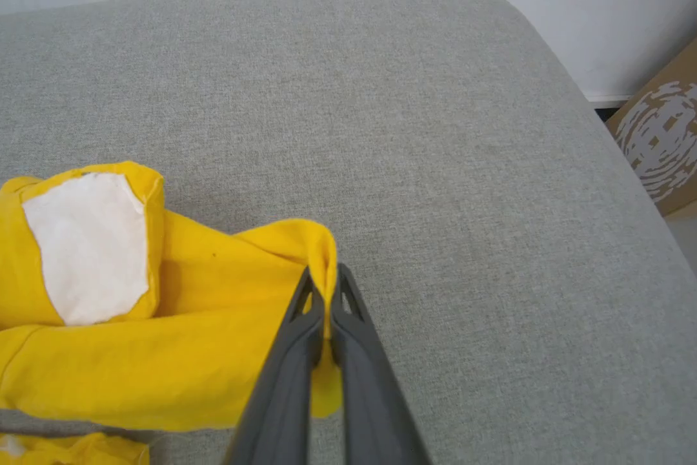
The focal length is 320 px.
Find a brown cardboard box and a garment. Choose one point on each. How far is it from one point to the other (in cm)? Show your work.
Brown cardboard box: at (677, 124), depth ~ 52.8 cm
Garment: at (149, 363), depth ~ 10.9 cm
Gap in the image plane ~ 72.1 cm
Depth gap = 52.8 - 10.9 = 41.9 cm
Total distance = sqrt(gap in the image plane**2 + depth gap**2) = sqrt(72.1**2 + 41.9**2) = 83.4 cm
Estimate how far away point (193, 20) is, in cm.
27.1
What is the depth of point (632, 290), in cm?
18.9
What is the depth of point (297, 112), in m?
0.222
